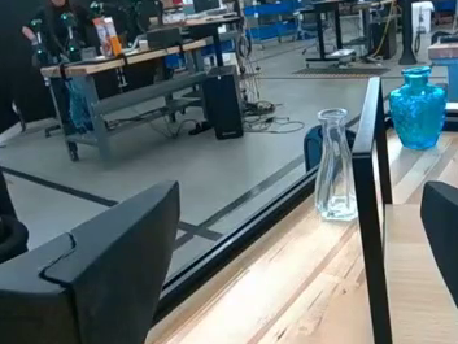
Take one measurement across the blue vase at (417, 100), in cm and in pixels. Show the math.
Physical size ~ 13.1 cm
Opposite edges: (417, 68), (417, 148)
Apparent size = 148 - 68 = 80 px
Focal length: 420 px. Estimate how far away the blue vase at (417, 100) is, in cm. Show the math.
Depth = focal length * physical size / apparent size = 420 * 13.1 / 80 = 68.8 cm
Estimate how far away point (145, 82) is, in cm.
378.7
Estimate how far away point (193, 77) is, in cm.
376.2
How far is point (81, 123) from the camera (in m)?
3.742
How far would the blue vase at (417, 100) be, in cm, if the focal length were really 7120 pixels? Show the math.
Depth = focal length * physical size / apparent size = 7120 * 13.1 / 80 = 1165.9 cm
